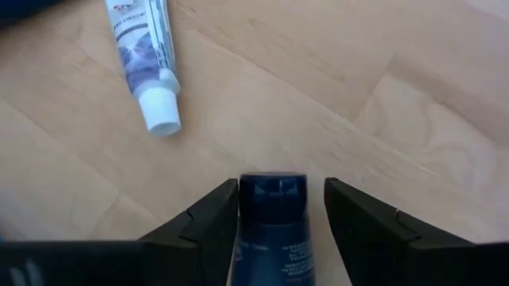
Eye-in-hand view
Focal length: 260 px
How far is the white squeeze tube near [147, 55] beyond where the jaws currently end, along the gripper axis? Round it. Tell me briefly.
About 3cm along the axis.
Could you estimate how far the dark blue tube near [273, 218] is from the camera? Round it. Tell me briefly.
Approximately 10cm.
In the gripper's frame of reference, is the white squeeze tube near [147, 55] up or down from the jaws' axis, and how much? Round it. Tell me briefly.
A correction of 5cm up.
How far must the arm move sideways so the gripper is aligned with the white squeeze tube near [147, 55]? Round it. Tell me briefly.
Estimate: 6cm left.
